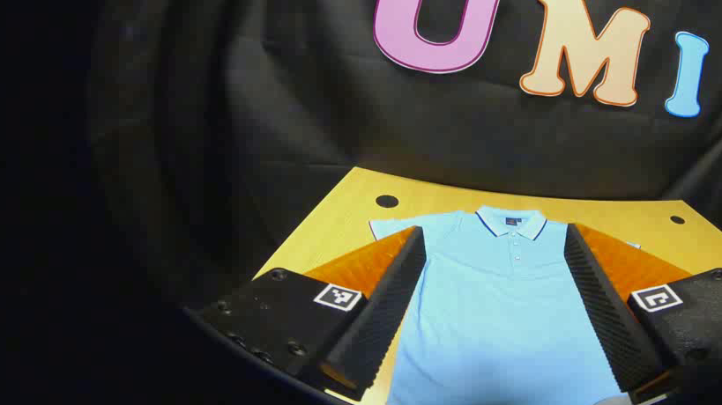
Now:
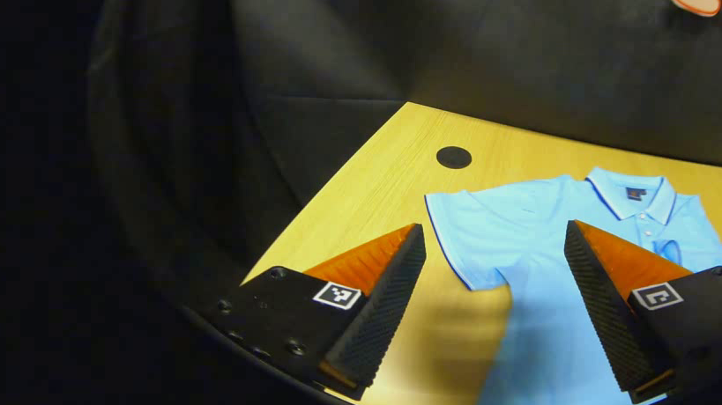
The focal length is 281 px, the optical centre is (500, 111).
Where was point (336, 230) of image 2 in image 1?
[319, 241]
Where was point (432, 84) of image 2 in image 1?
[370, 154]
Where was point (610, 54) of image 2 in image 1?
[484, 129]
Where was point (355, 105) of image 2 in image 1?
[317, 168]
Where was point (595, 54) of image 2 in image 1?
[474, 130]
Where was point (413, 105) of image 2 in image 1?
[359, 169]
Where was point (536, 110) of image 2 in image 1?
[440, 170]
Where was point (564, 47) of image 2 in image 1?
[453, 128]
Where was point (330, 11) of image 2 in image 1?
[299, 103]
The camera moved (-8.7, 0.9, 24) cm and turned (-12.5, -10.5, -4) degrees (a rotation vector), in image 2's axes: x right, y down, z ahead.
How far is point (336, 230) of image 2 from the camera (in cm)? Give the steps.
Match in image 1: (319, 241)
Lens distortion: too large to triangulate
Depth by eye ≈ 23.0 cm
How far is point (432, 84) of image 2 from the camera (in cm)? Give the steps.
Match in image 1: (370, 154)
Lens distortion: too large to triangulate
Depth by eye ≈ 46.9 cm
